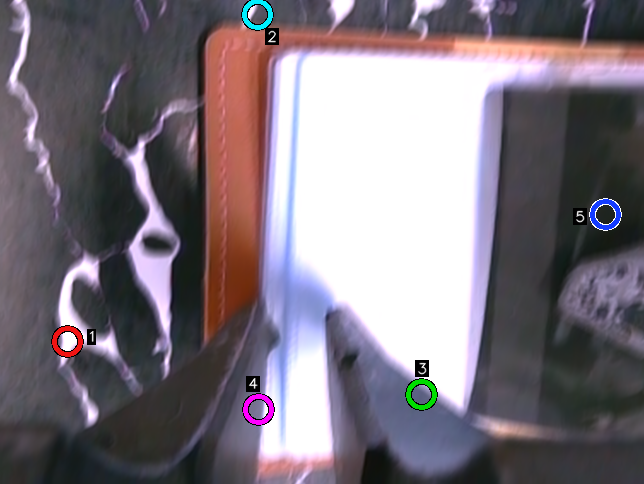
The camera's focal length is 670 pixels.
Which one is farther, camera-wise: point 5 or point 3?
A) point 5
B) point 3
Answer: A)
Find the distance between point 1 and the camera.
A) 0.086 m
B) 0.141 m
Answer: B)
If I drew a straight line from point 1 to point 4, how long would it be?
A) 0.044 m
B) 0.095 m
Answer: A)
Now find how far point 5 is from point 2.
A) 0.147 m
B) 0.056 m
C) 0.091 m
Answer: C)
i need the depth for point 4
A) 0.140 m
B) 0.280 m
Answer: A)
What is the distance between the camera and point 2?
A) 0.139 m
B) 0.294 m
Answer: A)
